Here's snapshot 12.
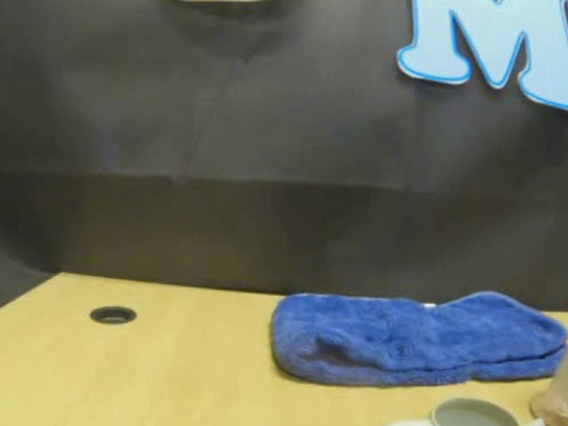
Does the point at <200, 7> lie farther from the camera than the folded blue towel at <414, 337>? yes
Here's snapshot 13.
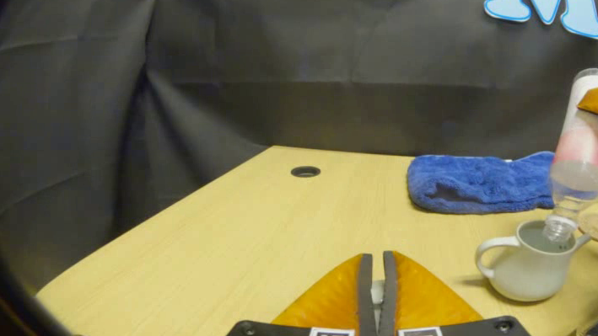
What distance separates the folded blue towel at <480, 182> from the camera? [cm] 35.7 cm
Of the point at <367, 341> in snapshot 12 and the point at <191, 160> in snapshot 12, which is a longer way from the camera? the point at <191, 160> in snapshot 12
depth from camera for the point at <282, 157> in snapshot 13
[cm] 62.2 cm
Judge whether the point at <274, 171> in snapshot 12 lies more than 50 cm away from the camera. yes
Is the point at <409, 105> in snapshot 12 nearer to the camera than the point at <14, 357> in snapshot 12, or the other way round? the point at <14, 357> in snapshot 12
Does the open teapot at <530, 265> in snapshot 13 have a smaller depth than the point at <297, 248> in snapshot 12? yes
